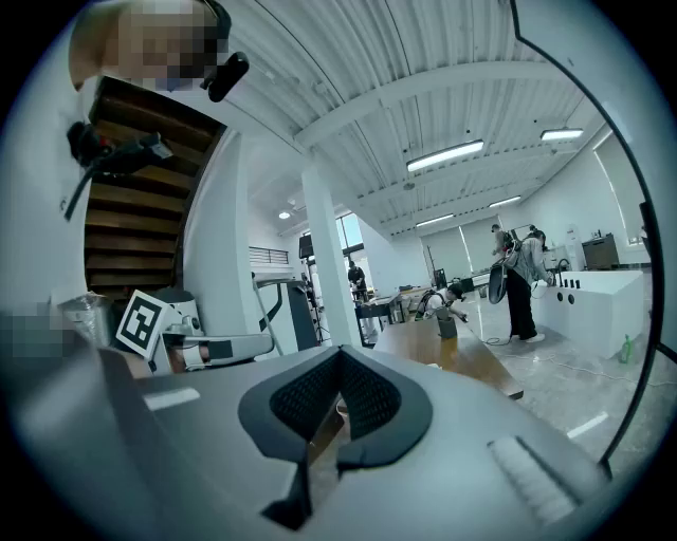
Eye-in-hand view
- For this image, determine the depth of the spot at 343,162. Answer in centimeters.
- 208.4 cm
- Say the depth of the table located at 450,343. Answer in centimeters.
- 68.5 cm
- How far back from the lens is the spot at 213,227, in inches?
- 44.3 in
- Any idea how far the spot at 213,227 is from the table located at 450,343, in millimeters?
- 1862 mm
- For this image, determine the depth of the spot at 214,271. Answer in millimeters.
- 1071 mm
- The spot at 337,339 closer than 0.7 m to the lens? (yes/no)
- no
